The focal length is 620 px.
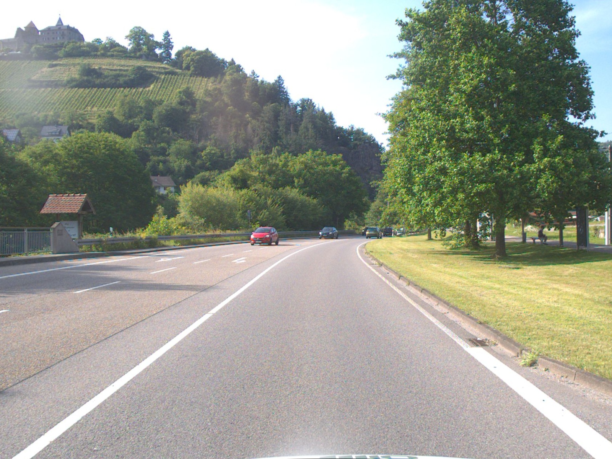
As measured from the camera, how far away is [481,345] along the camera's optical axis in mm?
8280

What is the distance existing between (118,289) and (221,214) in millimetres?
50468

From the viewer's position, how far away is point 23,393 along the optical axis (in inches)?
229

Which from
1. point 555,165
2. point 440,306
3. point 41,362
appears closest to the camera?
point 41,362

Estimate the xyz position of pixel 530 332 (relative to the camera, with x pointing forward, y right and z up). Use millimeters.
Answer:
(8335, 3080, -1353)

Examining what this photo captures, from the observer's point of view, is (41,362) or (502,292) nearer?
(41,362)

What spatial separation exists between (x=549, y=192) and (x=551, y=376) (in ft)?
70.1

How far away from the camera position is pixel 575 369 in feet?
20.5

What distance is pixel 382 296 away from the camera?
553 inches

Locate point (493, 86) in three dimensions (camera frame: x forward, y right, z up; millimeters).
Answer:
(26111, 8029, 5846)

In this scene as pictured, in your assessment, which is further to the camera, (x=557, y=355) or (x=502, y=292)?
(x=502, y=292)

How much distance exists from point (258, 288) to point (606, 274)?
1070 centimetres

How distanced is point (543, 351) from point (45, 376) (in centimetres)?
546

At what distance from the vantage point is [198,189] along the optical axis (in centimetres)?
6612

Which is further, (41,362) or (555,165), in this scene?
(555,165)

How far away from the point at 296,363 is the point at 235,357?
2.67 feet

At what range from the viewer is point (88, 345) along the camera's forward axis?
26.7 ft

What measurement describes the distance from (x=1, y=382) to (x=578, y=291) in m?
12.0

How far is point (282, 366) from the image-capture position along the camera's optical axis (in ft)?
22.8

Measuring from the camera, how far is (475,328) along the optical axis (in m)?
9.52

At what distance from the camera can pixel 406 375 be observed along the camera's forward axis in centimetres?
657

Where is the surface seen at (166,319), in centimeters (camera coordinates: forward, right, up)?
(1040, -231, -143)

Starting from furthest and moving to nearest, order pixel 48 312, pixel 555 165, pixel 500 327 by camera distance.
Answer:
pixel 555 165, pixel 48 312, pixel 500 327
